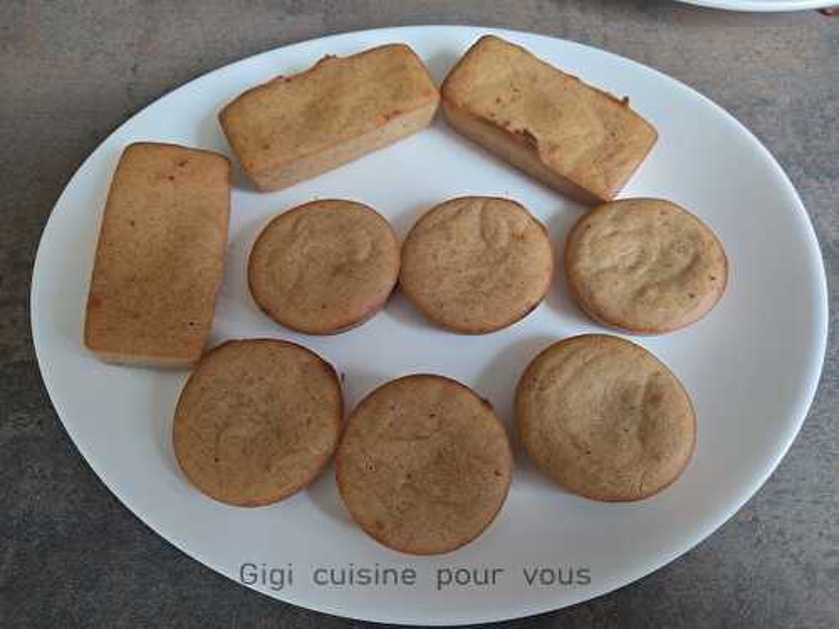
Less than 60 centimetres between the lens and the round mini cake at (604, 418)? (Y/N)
Y.
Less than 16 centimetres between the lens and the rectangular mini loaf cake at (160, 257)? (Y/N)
N.
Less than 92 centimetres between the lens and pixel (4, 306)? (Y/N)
Y.
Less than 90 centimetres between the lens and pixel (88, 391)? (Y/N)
Y.
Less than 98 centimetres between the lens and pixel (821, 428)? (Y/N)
Y.
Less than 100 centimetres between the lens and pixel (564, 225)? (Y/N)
Y.
